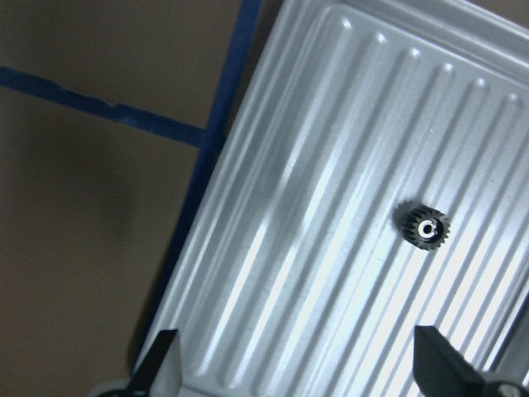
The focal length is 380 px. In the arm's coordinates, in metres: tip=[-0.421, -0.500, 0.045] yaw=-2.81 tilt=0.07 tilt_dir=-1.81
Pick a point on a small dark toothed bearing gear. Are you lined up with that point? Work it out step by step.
Small dark toothed bearing gear: at (425, 227)
Where the gripper would land: (284, 300)
Error right in the image ≈ 0.072 m
Error up in the image ≈ 0.040 m
Image right, in the arm's axes = (cos(yaw), sin(yaw)) = (cos(-2.81), sin(-2.81)) = (-0.946, -0.326)
Image up, in the arm's axes = (-sin(yaw), cos(yaw)) = (0.326, -0.946)
Move = error right · image right + error up · image up = 0.072 · (-0.946, -0.326) + 0.040 · (0.326, -0.946) = (-0.055, -0.061) m
Goal = tip + move = (-0.421, -0.500) + (-0.055, -0.061) = (-0.476, -0.561) m
Distance to move = √((-0.055)² + (-0.061)²) = 0.082 m
Lined up (within 0.02 m)? 0.082 ≥ 0.02, so no
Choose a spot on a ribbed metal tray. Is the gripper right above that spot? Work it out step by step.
Ribbed metal tray: at (381, 105)
Where the gripper would land: (284, 300)
Error right in the image ≈ 0.051 m
Error up in the image ≈ 0.103 m
Image right, in the arm's axes = (cos(yaw), sin(yaw)) = (cos(-2.81), sin(-2.81)) = (-0.946, -0.326)
Image up, in the arm's axes = (-sin(yaw), cos(yaw)) = (0.326, -0.946)
Move = error right · image right + error up · image up = 0.051 · (-0.946, -0.326) + 0.103 · (0.326, -0.946) = (-0.015, -0.114) m
Goal = tip + move = (-0.421, -0.500) + (-0.015, -0.114) = (-0.436, -0.614) m
Distance to move = √((-0.015)² + (-0.114)²) = 0.115 m
Lined up (within 0.02 m)? 0.115 ≥ 0.02, so no
